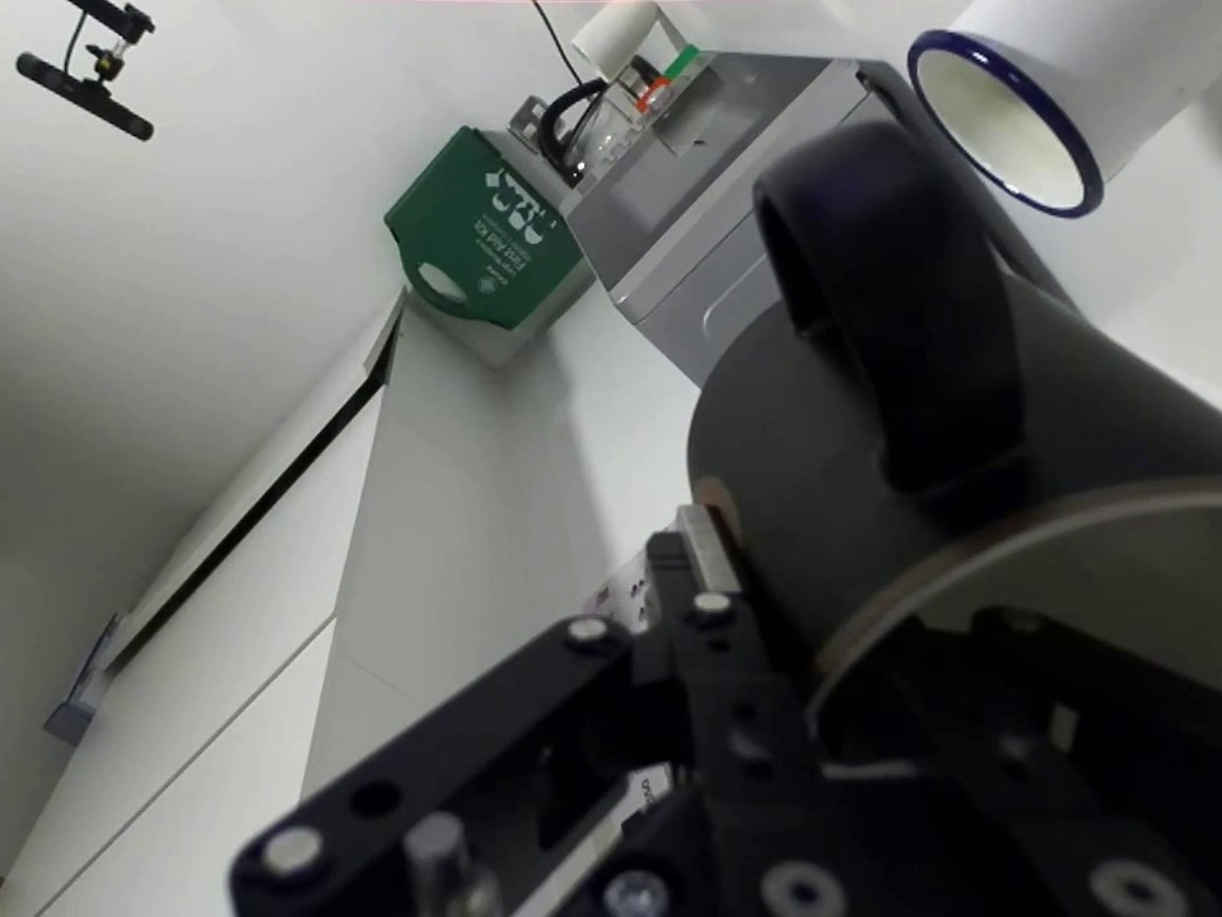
For the white mug seen at 1055,78 to get to the handle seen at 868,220, it must be dragged across the image to the left.
Pushing the white mug seen at 1055,78 to the handle moves it, in depth from the camera, closer
Looking at the image, the handle is positioned relative to the dark mug seen at 954,462 in this vertical direction: up.
Measured along the camera's axes, the move that sends the dark mug seen at 954,462 to where the white mug seen at 1055,78 is comes to 10 cm right, 12 cm up and 18 cm forward.
